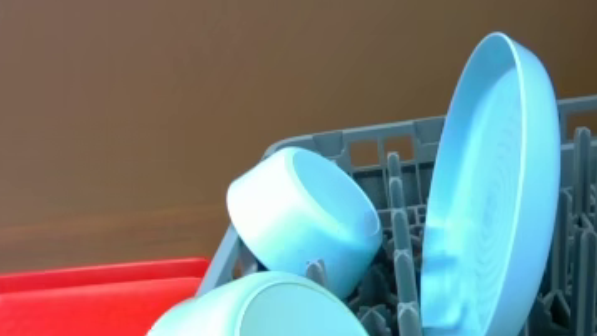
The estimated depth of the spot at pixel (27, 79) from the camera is 650 mm.
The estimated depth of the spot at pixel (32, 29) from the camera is 625 mm.
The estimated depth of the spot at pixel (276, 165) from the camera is 370 mm.
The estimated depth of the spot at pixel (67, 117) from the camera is 661 mm.
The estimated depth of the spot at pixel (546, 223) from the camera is 208 mm.
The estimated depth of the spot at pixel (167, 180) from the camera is 673 mm.
